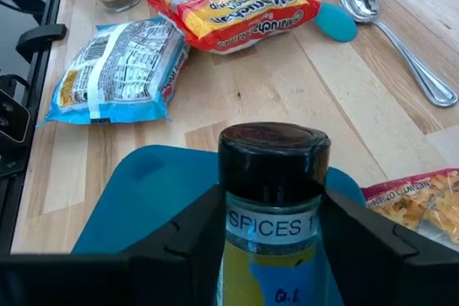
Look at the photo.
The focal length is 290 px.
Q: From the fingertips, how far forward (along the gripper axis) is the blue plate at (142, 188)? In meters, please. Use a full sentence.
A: Counting only the direction the gripper points, the blue plate at (142, 188) is ahead of the jaw tips by 0.095 m.
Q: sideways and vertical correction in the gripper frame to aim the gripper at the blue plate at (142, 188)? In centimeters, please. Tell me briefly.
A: Move the gripper 9.0 cm left and 4.7 cm down.
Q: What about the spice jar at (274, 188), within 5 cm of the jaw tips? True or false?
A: true
